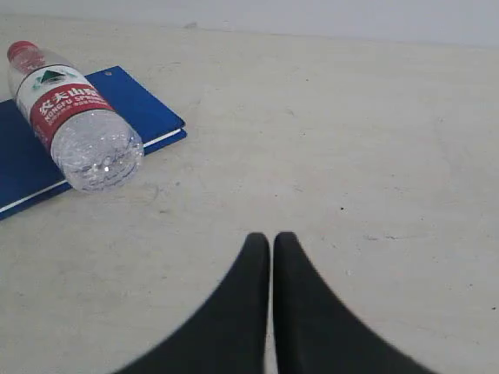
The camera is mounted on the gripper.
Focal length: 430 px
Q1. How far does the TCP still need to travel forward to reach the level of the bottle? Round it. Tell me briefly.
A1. About 0.21 metres along the axis.

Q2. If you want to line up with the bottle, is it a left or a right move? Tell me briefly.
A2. Left.

